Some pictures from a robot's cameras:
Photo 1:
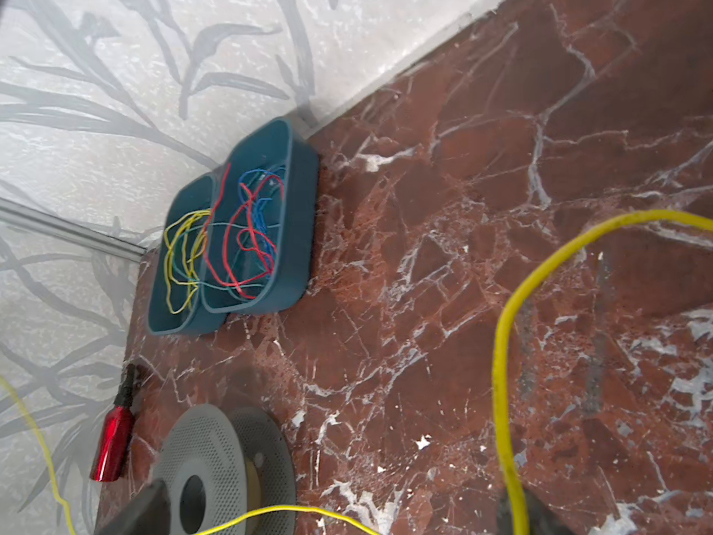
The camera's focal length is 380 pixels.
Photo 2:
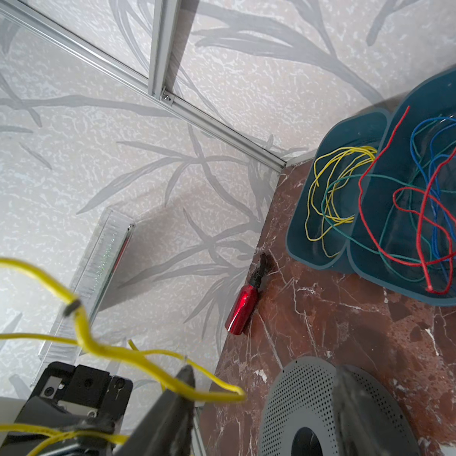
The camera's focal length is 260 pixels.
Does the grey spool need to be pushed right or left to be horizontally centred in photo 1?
right
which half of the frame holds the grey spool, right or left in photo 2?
right
